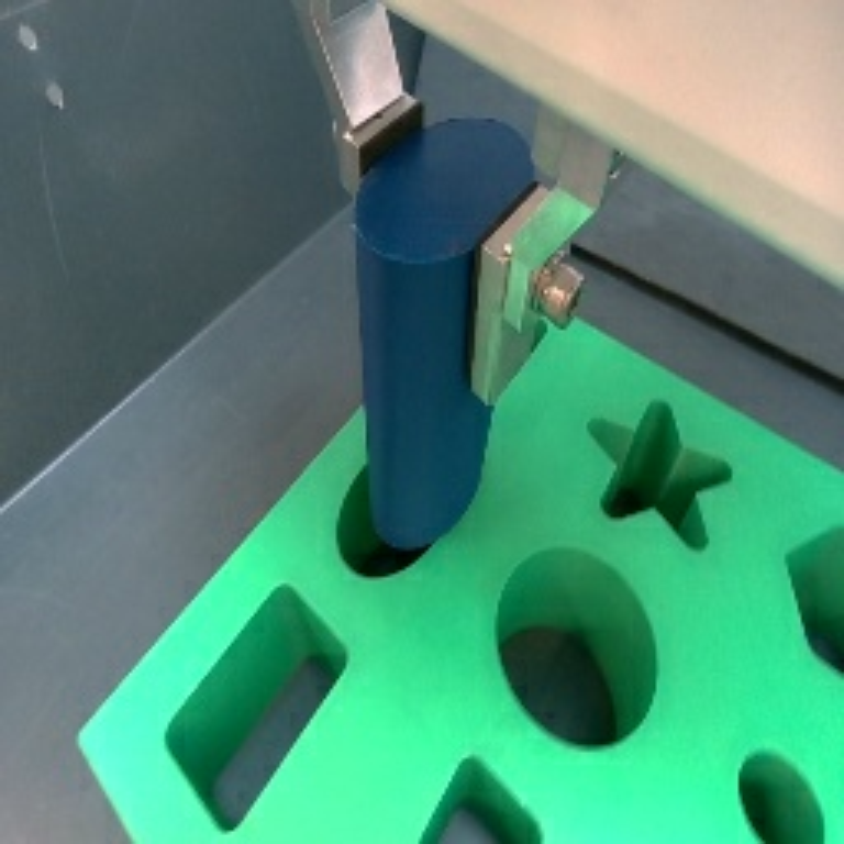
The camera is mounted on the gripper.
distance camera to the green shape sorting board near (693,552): 18.6 centimeters
